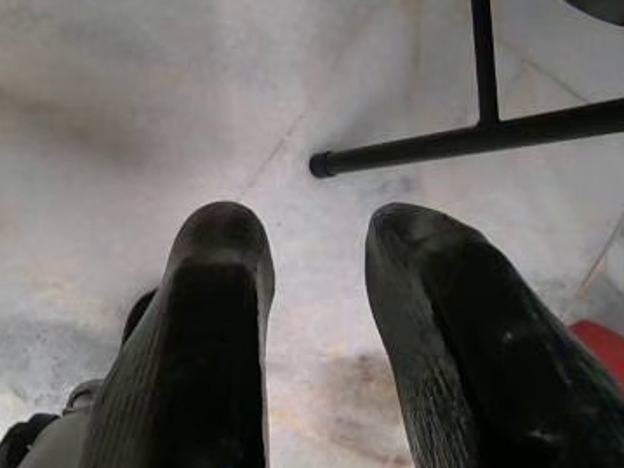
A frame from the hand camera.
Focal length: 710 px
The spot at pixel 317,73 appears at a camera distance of 663 millimeters.
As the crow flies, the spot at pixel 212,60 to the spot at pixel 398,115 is 185 millimeters.
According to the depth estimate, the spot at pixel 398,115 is 678 millimeters from the camera.
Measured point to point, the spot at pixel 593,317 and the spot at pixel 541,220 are 108 millimeters apart.
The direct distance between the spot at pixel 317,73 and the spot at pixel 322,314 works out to 227 millimeters.
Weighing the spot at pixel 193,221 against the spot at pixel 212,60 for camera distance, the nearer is the spot at pixel 193,221.
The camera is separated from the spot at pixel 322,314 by 673 millimeters.
